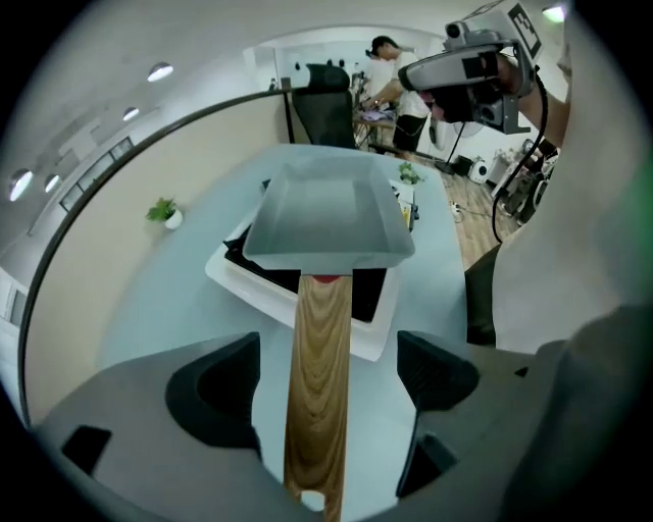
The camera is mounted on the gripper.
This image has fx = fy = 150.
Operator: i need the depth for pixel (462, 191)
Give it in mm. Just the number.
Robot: 1765
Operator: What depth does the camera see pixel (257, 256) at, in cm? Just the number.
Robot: 13
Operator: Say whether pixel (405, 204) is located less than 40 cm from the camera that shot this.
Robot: yes
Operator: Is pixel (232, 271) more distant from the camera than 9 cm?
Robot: yes
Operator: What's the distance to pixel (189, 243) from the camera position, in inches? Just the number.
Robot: 13
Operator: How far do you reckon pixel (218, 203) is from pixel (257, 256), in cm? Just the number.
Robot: 42
